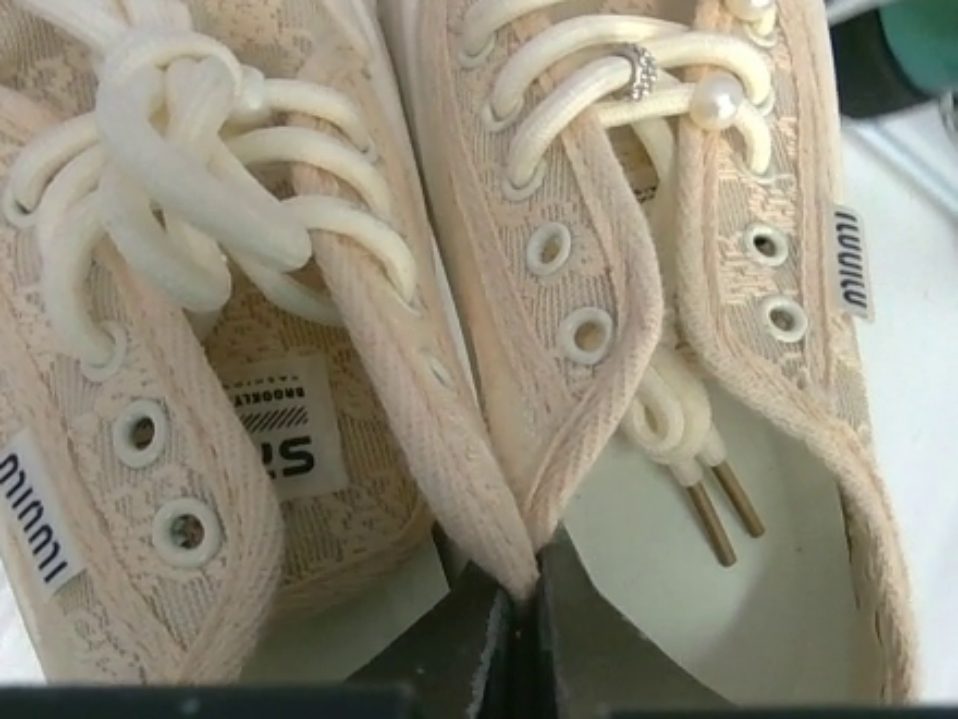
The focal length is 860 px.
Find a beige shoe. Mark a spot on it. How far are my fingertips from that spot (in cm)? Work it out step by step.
Where the fingertips would meet: pixel (523, 534), depth ≈ 14.9 cm
Beige shoe: pixel (619, 75), depth ≈ 14.3 cm
Ahead = object depth - fingertip depth = 14.3 - 14.9 = -0.6 cm
Right of the fingertips ≈ 1.6 cm
Down from the fingertips ≈ -7.8 cm
Straight-line distance = √(ahead² + right² + down²) = √((-0.6)² + 1.6² + (-7.8)²) = 8.0 cm
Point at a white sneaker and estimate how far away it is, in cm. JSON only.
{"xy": [151, 205], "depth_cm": 12.4}
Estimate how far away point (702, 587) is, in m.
0.158
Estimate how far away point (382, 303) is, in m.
0.126
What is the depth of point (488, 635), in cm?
9.3
